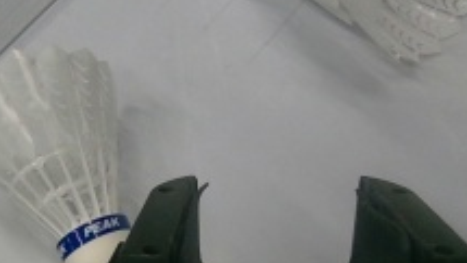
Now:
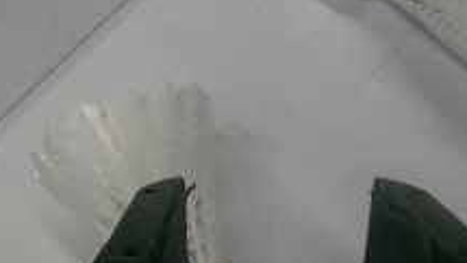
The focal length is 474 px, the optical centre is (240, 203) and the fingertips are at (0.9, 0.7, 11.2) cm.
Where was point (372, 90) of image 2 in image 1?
[266, 56]
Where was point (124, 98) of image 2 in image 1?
[13, 59]
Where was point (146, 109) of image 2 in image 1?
[35, 69]
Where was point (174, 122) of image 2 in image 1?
[64, 82]
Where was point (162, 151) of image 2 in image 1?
[52, 107]
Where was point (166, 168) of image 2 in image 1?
[58, 125]
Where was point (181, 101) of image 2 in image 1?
[71, 63]
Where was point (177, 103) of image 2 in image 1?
[66, 65]
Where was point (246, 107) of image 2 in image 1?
[156, 83]
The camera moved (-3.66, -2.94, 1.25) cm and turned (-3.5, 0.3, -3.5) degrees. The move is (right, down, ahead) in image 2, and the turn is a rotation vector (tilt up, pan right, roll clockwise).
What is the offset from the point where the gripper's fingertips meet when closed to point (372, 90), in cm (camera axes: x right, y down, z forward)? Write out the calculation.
Same point in image 1: (266, 56)
Lens distortion: small
Without the rotation = (266, 56) rotated by (3.5, -0.3, 3.5) degrees = (274, 26)
Disparity in x = 274 - 372 = -98 px
Pixels from centre = 274 - 240 = 34 px
Depth = (focal length * move right - pixels from centre * move ahead) / disparity = (474 * (-3.66) - 34 * 1.25) / (-98) = (-1734.84 - 42.5) / (-98) = -1777.34 / (-98) = 18.1 cm
Right of the camera = (x - centre x) * depth / focal length = (372 - 240) * 18.1 / 474 = 5.0 cm
Down from the camera = (y - centre y) * depth / focal length = (90 - 203) * 18.1 / 474 = -4.3 cm
From the fingertips = (right, down, depth) - fingertips = (5.0, -4.3, 18.1) - (0.9, 0.7, 11.2) = (4.1, -5.0, 6.9) cm
Between the fingers? no
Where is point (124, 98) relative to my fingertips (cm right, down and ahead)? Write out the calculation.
Same point in image 1: (13, 59)
Lens distortion: small
Without the rotation = (13, 59) rotated by (3.5, -0.3, 3.5) degrees = (15, 12)
Disparity in x = 15 - 124 = -109 px
Pixels from centre = 15 - 240 = -225 px
Depth = (focal length * move right - pixels from centre * move ahead) / disparity = (474 * (-3.66) - (-225) * 1.25) / (-109) = (-1734.84 - (-281.25)) / (-109) = -1453.59 / (-109) = 13.3 cm
Right of the camera = (x - centre x) * depth / focal length = (124 - 240) * 13.3 / 474 = -3.3 cm
Down from the camera = (y - centre y) * depth / focal length = (98 - 203) * 13.3 / 474 = -2.9 cm
From the fingertips = (right, down, depth) - fingertips = (-3.3, -2.9, 13.3) - (0.9, 0.7, 11.2) = (-4.2, -3.6, 2.1) cm
Between the fingers? no
